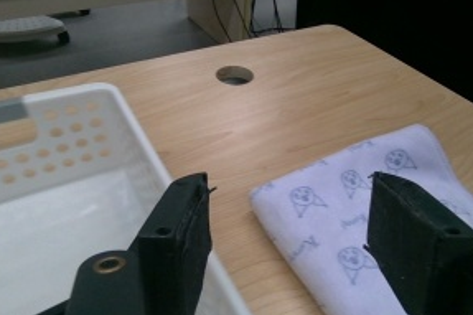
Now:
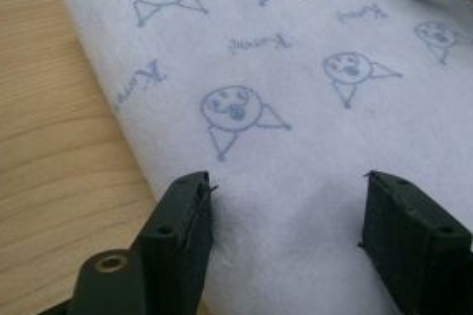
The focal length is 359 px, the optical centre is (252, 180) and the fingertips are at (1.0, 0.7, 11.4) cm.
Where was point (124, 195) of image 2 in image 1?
[297, 303]
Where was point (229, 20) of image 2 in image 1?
[338, 209]
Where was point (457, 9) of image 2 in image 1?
[452, 188]
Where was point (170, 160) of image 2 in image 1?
[329, 285]
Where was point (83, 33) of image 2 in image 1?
[266, 219]
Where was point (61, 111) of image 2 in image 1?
[252, 257]
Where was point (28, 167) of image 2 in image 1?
[245, 289]
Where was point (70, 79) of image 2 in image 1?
[251, 239]
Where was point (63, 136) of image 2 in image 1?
[257, 271]
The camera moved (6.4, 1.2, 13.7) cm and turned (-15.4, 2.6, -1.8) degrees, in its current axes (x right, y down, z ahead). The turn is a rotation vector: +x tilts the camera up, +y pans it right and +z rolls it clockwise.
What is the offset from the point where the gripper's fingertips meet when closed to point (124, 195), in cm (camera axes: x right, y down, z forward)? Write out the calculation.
Same point in image 1: (297, 303)
Lens distortion: small
With the camera's turn undone = (297, 303) rotated by (15.4, -2.6, 1.8) degrees = (276, 203)
Parallax in x = 276 - 124 = 152 px
Pixels from centre = 276 - 252 = 24 px
Depth = (focal length × move right - pixels from centre × move ahead) / parallax = (359 × 6.4 - 24 × 13.7) / 152 = (2297.6 - 328.8) / 152 = 1968.8 / 152 = 13.0 cm
Right of the camera = (x - centre x) × depth / focal length = (124 - 252) × 13.0 / 359 = -4.6 cm
Down from the camera = (y - centre y) × depth / focal length = (195 - 180) × 13.0 / 359 = 0.5 cm
From the fingertips = (right, down, depth) - fingertips = (-4.6, 0.5, 13.0) - (1.0, 0.7, 11.4) = (-5.6, -0.2, 1.6) cm
Between the fingers? no
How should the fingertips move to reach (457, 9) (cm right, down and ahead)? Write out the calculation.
Same point in image 1: (452, 188)
Lens distortion: small
With the camera's turn undone = (452, 188) rotated by (15.4, -2.6, 1.8) degrees = (438, 97)
Parallax in y = 97 - 9 = 88 px
Pixels from centre = 97 - 180 = -83 px
Depth = (focal length × move down - pixels from centre × move ahead) / parallax = (359 × 1.2 - (-83) × 13.7) / 88 = (430.8 - (-1137.1)) / 88 = 1567.9 / 88 = 17.8 cm
Right of the camera ≈ 10.3 cm
Down from the camera ≈ -8.6 cm
From the fingertips = (right, down, depth) - fingertips = (10.3, -8.6, 17.8) - (1.0, 0.7, 11.4) = (9.3, -9.3, 6.4) cm
Between the fingers? no
